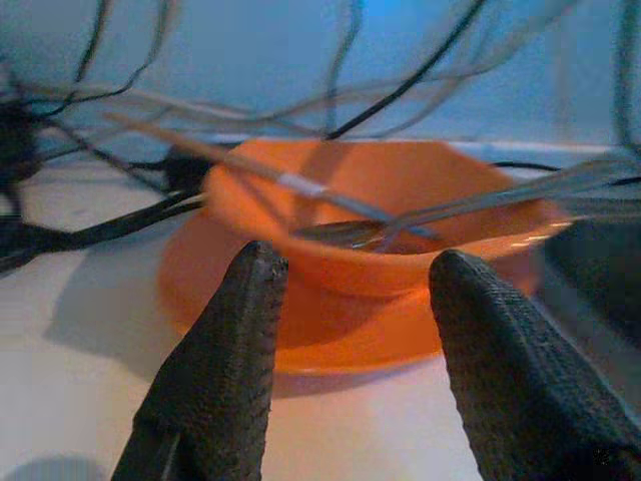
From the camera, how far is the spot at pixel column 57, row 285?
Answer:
24.7 centimeters or so.
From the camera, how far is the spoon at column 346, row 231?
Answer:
26.0 centimeters or so.
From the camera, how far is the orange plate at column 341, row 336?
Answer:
20.2 centimeters or so.
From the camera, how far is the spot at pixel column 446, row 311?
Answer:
9.3 centimeters or so.
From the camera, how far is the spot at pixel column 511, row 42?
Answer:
39.1 centimeters or so.
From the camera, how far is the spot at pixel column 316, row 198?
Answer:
26.5 centimeters or so.
